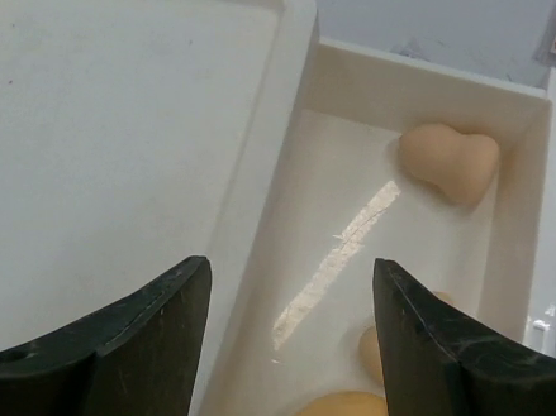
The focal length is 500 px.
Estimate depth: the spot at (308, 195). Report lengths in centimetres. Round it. 29 centimetres
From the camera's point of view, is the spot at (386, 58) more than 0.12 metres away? Yes
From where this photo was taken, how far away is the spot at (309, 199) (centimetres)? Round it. 29 centimetres
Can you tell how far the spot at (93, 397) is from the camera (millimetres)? 75 millimetres
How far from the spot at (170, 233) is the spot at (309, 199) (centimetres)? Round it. 10 centimetres
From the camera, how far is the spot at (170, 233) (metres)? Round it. 0.21 metres
